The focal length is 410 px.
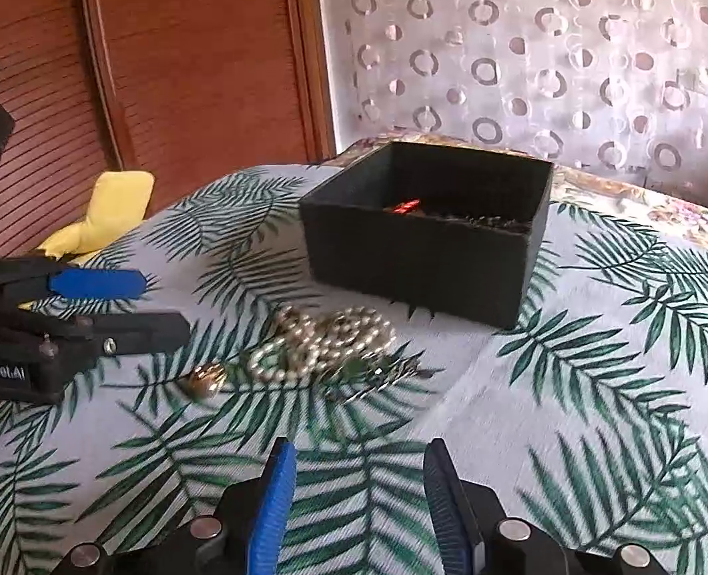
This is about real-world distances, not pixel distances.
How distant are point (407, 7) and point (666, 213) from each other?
1593mm

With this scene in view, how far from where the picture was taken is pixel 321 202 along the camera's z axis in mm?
243

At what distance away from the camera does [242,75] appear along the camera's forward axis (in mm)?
1056

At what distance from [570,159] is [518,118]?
12.78 inches

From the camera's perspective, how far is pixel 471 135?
1998 millimetres

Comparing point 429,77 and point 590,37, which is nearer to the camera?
point 590,37

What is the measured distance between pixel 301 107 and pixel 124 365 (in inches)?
50.63

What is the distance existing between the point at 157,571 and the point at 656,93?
2.161 metres

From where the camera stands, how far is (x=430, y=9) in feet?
5.612

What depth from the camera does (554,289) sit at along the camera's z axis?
22.9 cm

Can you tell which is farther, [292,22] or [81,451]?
[292,22]

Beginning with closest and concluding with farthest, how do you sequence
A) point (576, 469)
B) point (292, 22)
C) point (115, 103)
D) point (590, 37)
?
1. point (576, 469)
2. point (115, 103)
3. point (292, 22)
4. point (590, 37)

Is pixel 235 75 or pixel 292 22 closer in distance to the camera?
pixel 235 75

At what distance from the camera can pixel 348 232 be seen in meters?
0.221

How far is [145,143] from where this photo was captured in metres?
0.846

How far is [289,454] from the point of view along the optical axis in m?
0.106

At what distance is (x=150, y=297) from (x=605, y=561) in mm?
297

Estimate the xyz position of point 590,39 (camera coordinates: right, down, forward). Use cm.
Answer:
(105.6, -119.7, 140.4)

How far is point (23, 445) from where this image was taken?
0.167 m

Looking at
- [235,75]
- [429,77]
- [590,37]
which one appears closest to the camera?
[235,75]

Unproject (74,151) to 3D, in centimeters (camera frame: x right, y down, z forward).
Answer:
(-60.6, -32.5, 71.7)

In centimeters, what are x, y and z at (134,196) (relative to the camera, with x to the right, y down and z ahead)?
(-36.5, -16.5, 61.1)
